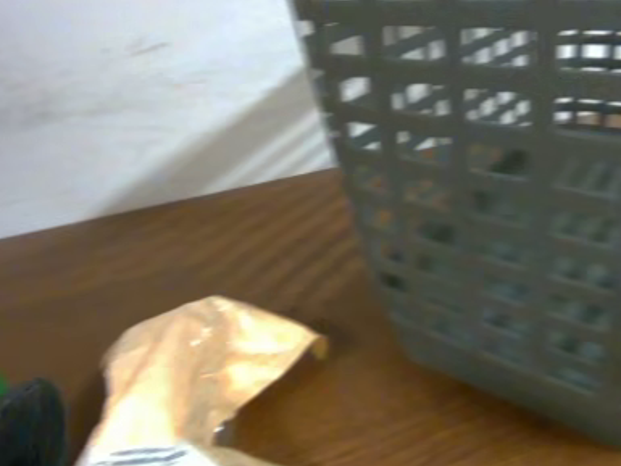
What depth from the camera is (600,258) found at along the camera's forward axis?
0.626 feet

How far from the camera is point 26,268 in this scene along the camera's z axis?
1.797 ft

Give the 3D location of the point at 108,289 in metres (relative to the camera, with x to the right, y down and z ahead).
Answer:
(-0.174, 0.049, 0.488)

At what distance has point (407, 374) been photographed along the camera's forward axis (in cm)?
33.3

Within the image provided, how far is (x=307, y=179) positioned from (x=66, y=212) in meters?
0.266

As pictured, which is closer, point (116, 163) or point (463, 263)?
point (463, 263)

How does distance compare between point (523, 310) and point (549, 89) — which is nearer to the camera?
point (549, 89)

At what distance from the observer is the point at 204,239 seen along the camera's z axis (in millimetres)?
539

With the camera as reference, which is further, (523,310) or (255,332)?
(255,332)

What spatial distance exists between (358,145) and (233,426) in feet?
0.617

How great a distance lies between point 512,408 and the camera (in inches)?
11.60

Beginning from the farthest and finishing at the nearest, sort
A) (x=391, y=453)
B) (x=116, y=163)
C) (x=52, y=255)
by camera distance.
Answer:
(x=116, y=163)
(x=52, y=255)
(x=391, y=453)

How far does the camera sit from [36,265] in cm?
55.1

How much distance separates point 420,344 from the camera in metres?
0.320

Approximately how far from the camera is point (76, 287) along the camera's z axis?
1.633ft

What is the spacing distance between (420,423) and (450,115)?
7.36 inches

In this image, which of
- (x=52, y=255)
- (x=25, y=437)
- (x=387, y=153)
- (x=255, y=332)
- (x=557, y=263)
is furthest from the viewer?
(x=52, y=255)

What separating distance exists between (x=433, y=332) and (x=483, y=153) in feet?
0.445

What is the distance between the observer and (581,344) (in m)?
0.237

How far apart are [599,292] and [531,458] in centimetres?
11.5

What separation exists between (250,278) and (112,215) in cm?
24.4

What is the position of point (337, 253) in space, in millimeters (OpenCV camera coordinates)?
(26, 19, 472)

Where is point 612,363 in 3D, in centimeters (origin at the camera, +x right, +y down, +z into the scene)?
(13.6, 5.9, 22.1)
